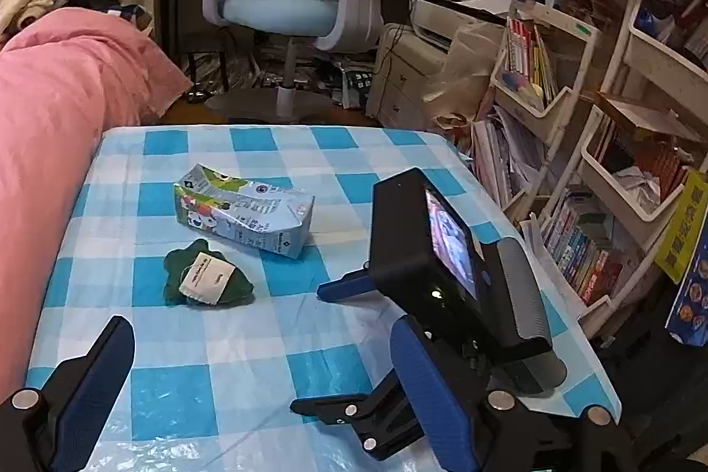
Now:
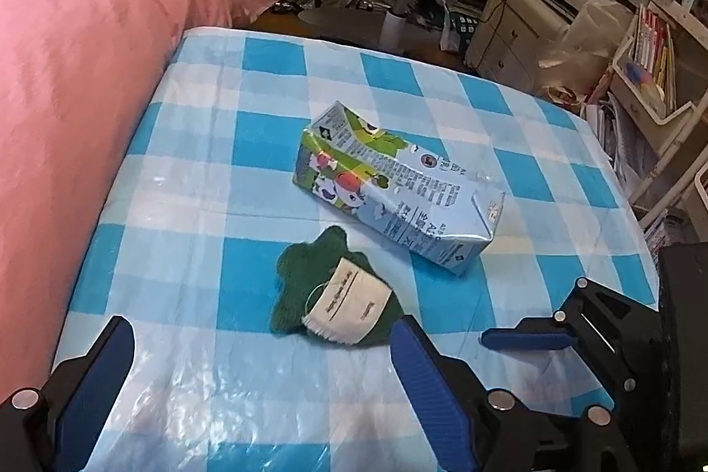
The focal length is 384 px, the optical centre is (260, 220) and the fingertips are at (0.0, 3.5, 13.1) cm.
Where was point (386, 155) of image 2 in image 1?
[232, 191]
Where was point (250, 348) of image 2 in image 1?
[154, 315]
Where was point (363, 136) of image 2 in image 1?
[217, 183]
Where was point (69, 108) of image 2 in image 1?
[31, 190]
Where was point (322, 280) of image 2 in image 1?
[188, 265]
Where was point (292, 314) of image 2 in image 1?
[174, 289]
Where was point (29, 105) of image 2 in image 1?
[6, 189]
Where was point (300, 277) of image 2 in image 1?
[176, 266]
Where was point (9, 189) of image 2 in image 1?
[1, 236]
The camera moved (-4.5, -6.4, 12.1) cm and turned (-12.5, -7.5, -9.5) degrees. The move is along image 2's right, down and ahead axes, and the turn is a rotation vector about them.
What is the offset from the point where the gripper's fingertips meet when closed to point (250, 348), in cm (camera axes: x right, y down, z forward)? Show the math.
Match in image 1: (154, 315)
Lens distortion: small
Without the rotation = (154, 315) rotated by (12.5, 7.5, 9.5) degrees = (202, 215)
Parallax in y = 215 − 348 = -133 px
Pixels from centre = 215 − 220 = -5 px
Depth = (focal length × move down − pixels from centre × move ahead) ÷ parallax = (384 × (-6.4) − (-5) × 12.1) ÷ (-133) = (-2457.6 − (-60.5)) ÷ (-133) = -2397.1 ÷ (-133) = 18.0 cm
Right of the camera ≈ -0.5 cm
Down from the camera ≈ 6.2 cm
From the fingertips = (right, down, depth) − fingertips = (-0.5, 6.2, 18.0) − (0.0, 3.5, 13.1) = (-0.5, 2.7, 4.9) cm
Is that point where the fingertips would close? no
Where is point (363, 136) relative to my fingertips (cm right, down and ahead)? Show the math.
Match in image 1: (217, 183)
Lens distortion: small
Without the rotation = (217, 183) rotated by (12.5, 7.5, 9.5) degrees = (281, 93)
Parallax in x = 281 − 363 = -82 px
Pixels from centre = 281 − 260 = 21 px
Depth = (focal length × move right − pixels from centre × move ahead) ÷ parallax = (384 × (-4.5) − 21 × 12.1) ÷ (-82) = (-1728 − 254.1) ÷ (-82) = -1982.1 ÷ (-82) = 24.2 cm
Right of the camera ≈ 6.8 cm
Down from the camera ≈ -5.5 cm
From the fingertips = (right, down, depth) − fingertips = (6.8, -5.5, 24.2) − (0.0, 3.5, 13.1) = (6.8, -9.0, 11.1) cm
Is that point where the fingertips would close? no
